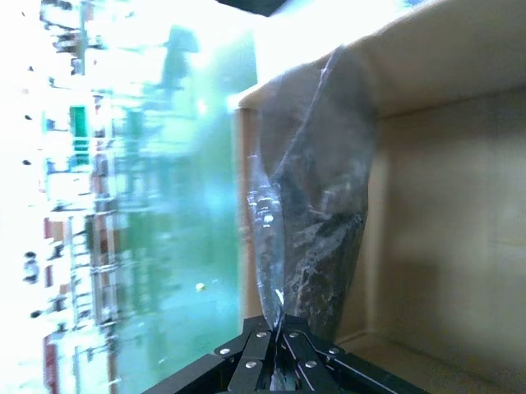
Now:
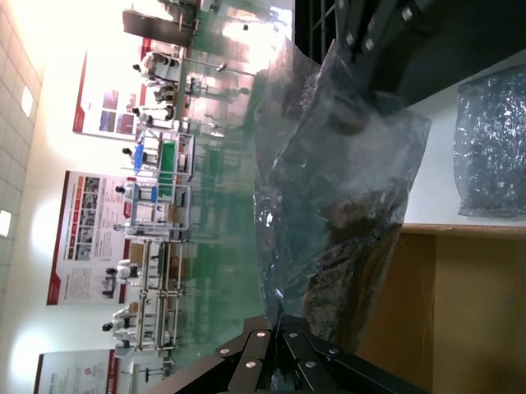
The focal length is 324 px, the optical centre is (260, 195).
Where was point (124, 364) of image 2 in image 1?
[62, 348]
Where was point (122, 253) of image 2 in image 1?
[42, 232]
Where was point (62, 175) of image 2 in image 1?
out of view
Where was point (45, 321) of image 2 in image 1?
out of view
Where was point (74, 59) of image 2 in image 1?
out of view
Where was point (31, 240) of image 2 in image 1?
out of view
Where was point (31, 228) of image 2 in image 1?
out of view
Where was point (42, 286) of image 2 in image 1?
out of view
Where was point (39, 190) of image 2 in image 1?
out of view
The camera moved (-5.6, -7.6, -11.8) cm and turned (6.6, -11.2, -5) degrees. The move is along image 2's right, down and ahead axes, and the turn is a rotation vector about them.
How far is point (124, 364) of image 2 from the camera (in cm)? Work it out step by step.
Same point in image 1: (62, 348)
Lens distortion: small
With the camera's turn undone = (62, 348) rotated by (-6.6, 11.2, 5) degrees = (119, 363)
Disparity in x = 119 - 124 = -5 px, too small to triangulate
Depth ≈ 586.4 cm
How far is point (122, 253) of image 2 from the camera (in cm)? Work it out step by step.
Same point in image 1: (42, 232)
Lens distortion: small
With the camera's turn undone = (42, 232) rotated by (-6.6, 11.2, 5) degrees = (118, 250)
Disparity in x = 118 - 122 = -4 px, too small to triangulate
Depth ≈ 604.6 cm
